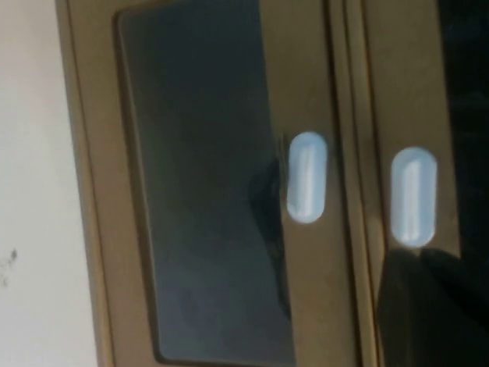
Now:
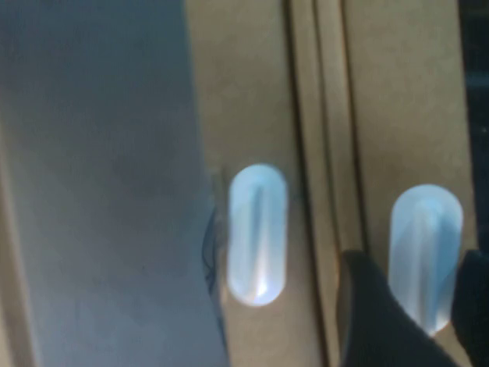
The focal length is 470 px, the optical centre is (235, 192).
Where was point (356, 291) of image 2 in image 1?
on the gripper
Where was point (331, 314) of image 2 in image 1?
[352, 225]
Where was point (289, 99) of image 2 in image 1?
[333, 78]
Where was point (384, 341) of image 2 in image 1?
on the gripper
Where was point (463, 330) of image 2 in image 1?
on the gripper
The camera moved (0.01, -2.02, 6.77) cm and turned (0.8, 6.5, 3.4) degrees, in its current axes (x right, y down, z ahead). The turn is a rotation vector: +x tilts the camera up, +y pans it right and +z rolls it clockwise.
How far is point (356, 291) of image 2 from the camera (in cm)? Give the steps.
Same point in image 1: it moves with the camera, so can't triangulate
Depth by eye: about 9.1 cm
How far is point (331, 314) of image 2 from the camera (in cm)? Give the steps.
Same point in image 1: (352, 225)
Lens distortion: small
Corrected for the turn = (352, 225) rotated by (-0.8, -6.5, -3.4) degrees = (299, 226)
Parallax in y = 226 - 314 = -88 px
Pixels from centre = 226 - 192 = 34 px
Depth = (focal length * move down - pixels from centre * move ahead) / parallax = (470 * (-2.02) - 34 * 6.77) / (-88) = (-949.4 - 230.18) / (-88) = -1179.58 / (-88) = 13.4 cm
